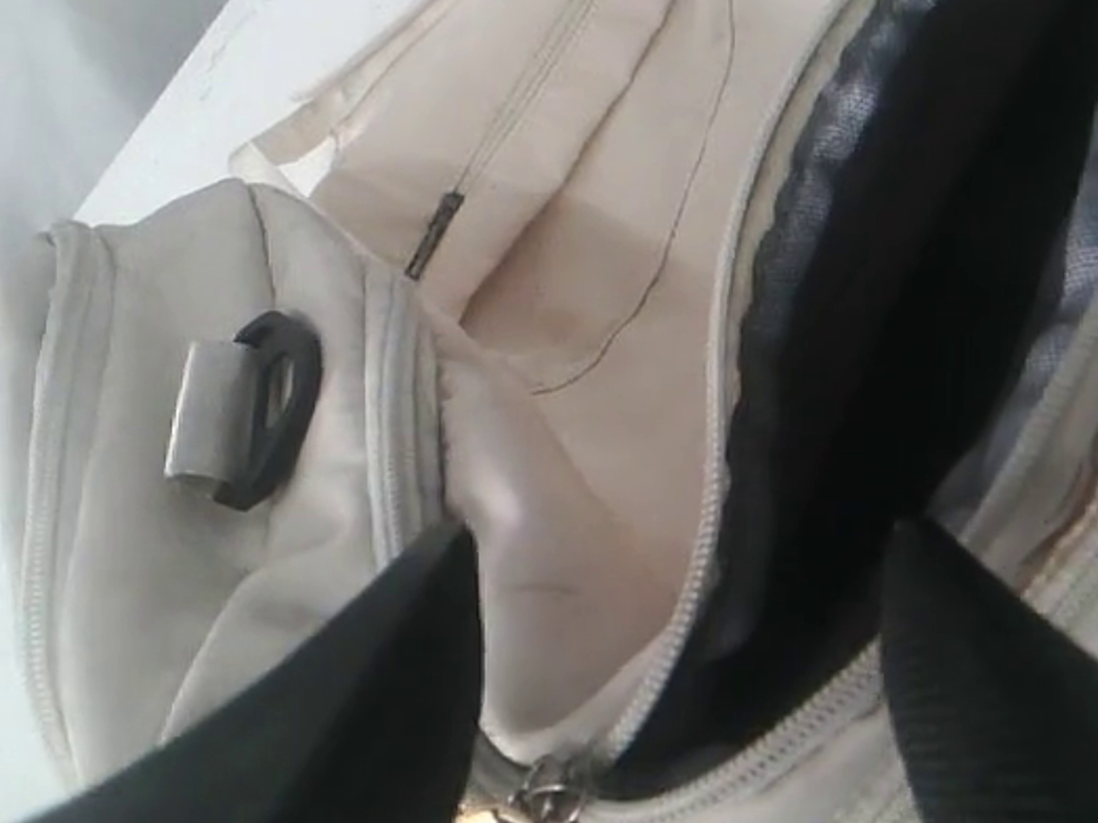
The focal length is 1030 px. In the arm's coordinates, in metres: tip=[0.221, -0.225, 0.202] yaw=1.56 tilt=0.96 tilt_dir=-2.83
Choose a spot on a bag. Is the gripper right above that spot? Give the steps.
Bag: pixel (880, 127)
Going straight down, the gripper lands at: (947, 766)
Offset right in the picture ≈ 0.024 m, after correcting for the viewing angle (in raw pixels, the point is left of the landing spot)
Offset up in the picture ≈ 0.088 m
Picture right, in the arm's axes = (cos(yaw), sin(yaw)) = (cos(1.56), sin(1.56)) = (0.011, 1.000)
Picture up, in the arm's axes = (-sin(yaw), cos(yaw)) = (-1.000, 0.011)
Move = offset right * picture right + offset up * picture up = 0.024 * (0.011, 1.000) + 0.088 * (-1.000, 0.011) = (-0.088, 0.025) m
New position = tip + move = (0.221, -0.225) + (-0.088, 0.025) = (0.133, -0.200) m
Distance to move = sqrt((-0.088)^2 + 0.025^2) = 0.091 m
Lined up (within 0.02 m)? 0.091 >= 0.02, so no
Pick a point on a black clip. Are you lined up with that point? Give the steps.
Black clip: pixel (286, 347)
Going straight down, the gripper lands at: (947, 766)
Offset right in the picture ≈ -0.120 m
Offset up in the picture ≈ 0.083 m
Picture right, in the arm's axes = (cos(yaw), sin(yaw)) = (cos(1.56), sin(1.56)) = (0.011, 1.000)
Picture up, in the arm's axes = (-sin(yaw), cos(yaw)) = (-1.000, 0.011)
Move = offset right * picture right + offset up * picture up = -0.120 * (0.011, 1.000) + 0.083 * (-1.000, 0.011) = (-0.084, -0.119) m
New position = tip + move = (0.221, -0.225) + (-0.084, -0.119) = (0.137, -0.344) m
Distance to move = sqrt((-0.084)^2 + (-0.119)^2) = 0.146 m
Lined up (within 0.02 m)? 0.146 >= 0.02, so no
